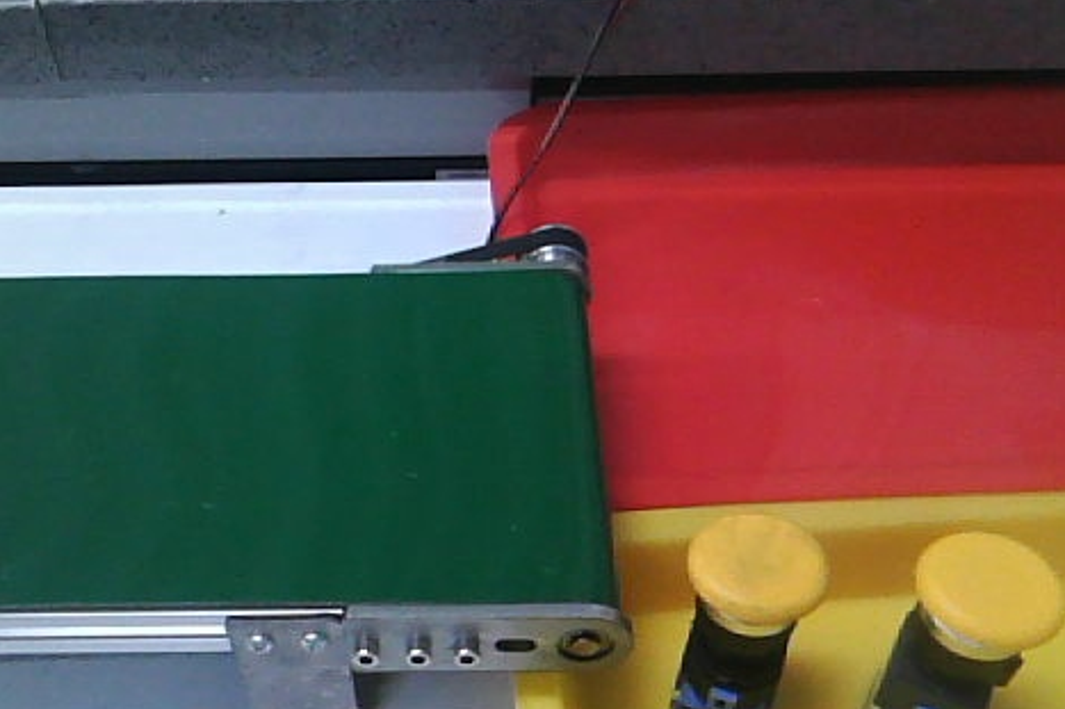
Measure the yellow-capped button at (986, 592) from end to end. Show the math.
True span ≈ 3.7 cm
Edges: (930, 614), (1051, 568)
Apparent span = √((1051 − 930)² + (614 − 568)²) = 129 px
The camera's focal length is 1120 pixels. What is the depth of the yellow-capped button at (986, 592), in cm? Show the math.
Depth = focal length × true span / apparent span = 1120 × 3.7 / 129 = 32.1 cm
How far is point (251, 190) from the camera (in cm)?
56.6
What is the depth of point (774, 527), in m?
0.318
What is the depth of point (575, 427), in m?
0.357
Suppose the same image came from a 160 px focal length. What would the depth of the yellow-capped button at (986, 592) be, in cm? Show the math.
Depth = focal length × true span / apparent span = 160 × 3.7 / 129 = 4.6 cm
